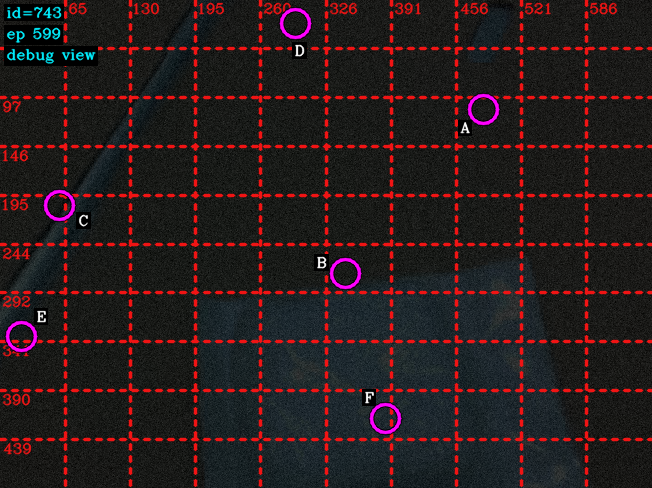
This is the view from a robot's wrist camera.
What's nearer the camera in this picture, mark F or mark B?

Mark F.

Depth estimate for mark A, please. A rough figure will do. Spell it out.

Thirteen inches.

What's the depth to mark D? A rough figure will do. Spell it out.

Fourteen inches.

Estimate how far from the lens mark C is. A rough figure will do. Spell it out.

Twelve inches.

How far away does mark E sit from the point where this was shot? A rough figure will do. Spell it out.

Eleven inches.

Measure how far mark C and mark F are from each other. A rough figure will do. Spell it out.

Five inches.

